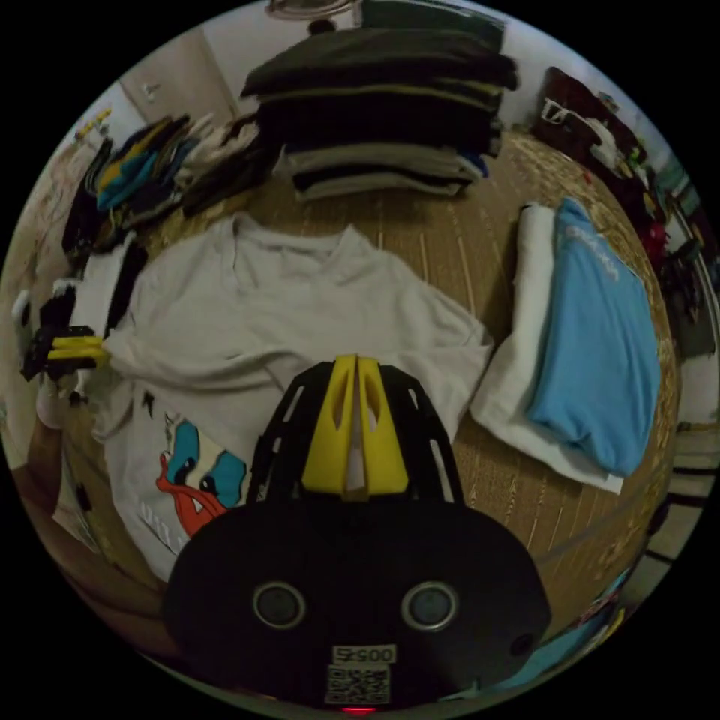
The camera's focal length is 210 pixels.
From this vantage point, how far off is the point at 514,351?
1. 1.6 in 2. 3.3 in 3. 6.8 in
3. 6.8 in

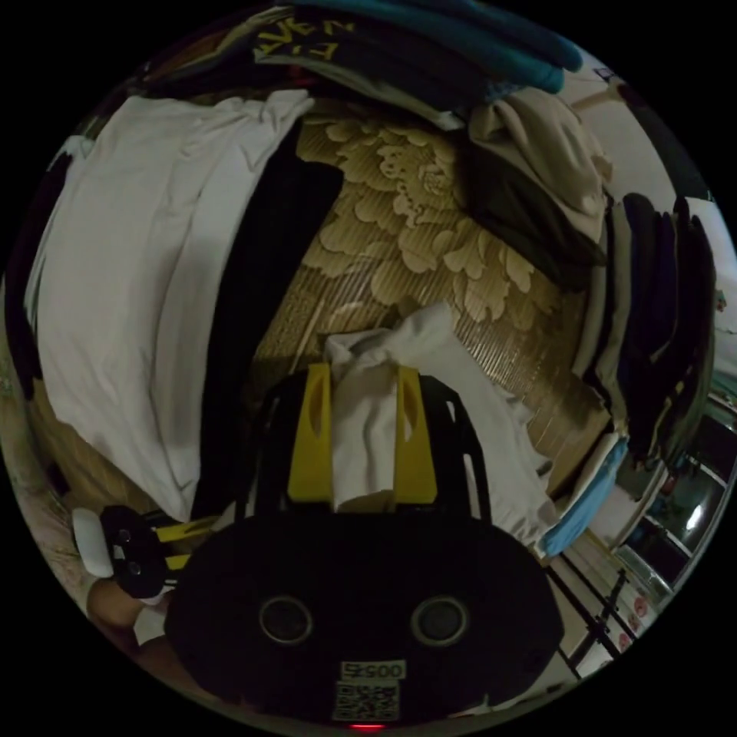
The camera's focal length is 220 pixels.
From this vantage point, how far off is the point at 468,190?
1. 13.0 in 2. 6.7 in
2. 6.7 in

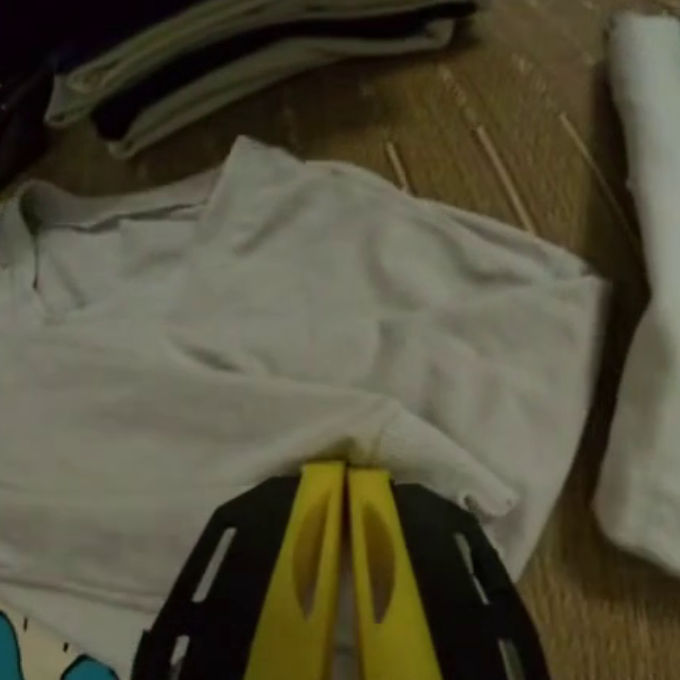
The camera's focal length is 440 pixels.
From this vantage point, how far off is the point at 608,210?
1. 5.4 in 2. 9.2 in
2. 9.2 in

